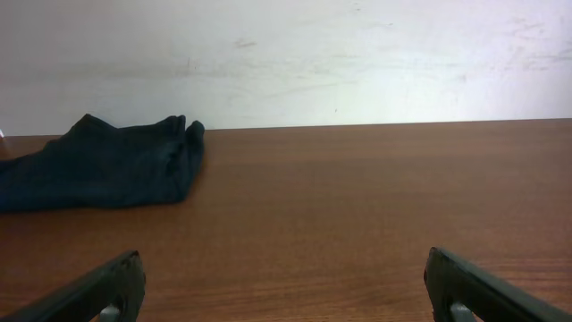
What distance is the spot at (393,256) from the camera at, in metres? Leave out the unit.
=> 0.318
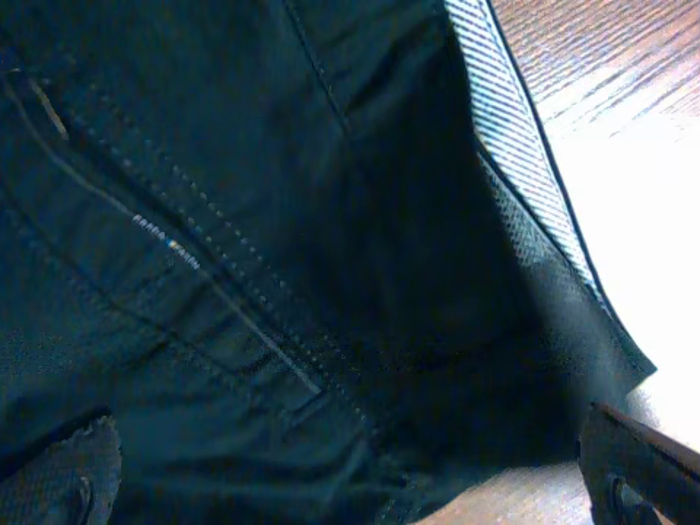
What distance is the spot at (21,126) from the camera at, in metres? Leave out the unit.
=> 0.148
